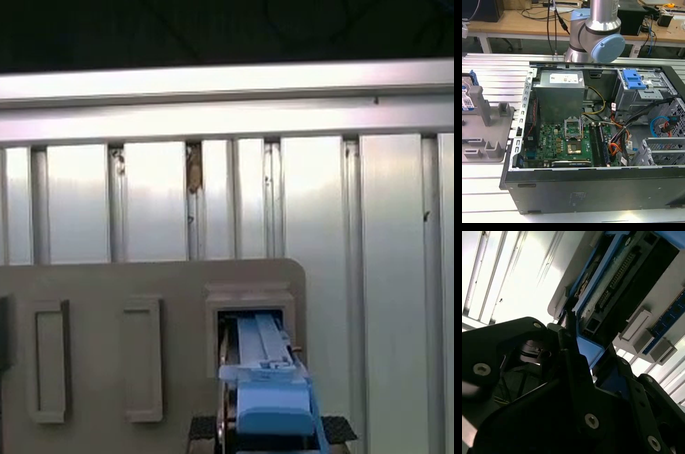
In this image, which is closer: the spot at pixel <357, 129> or the disk near <270, 404>? -> The disk near <270, 404>, I think.
If I'm looking through this camera, how far away is the spot at pixel <422, 281>? -> Around 278 mm.
the spot at pixel <311, 441> vs the spot at pixel <215, 89>, which is further away -> Probably the spot at pixel <215, 89>.
Estimate the real-world distance between the spot at pixel <174, 274> and the disk near <270, 404>. -> approx 150 mm
How far away does the spot at pixel <174, 274> sit from the point where this was shot? -> Estimated at 272 mm.
How far away from the viewer does the spot at pixel <385, 13> sit? -> I'd estimate 1084 mm.
What's the 3D distance the spot at pixel <57, 232> to the spot at pixel <215, 89>? -> Estimated: 108 mm.
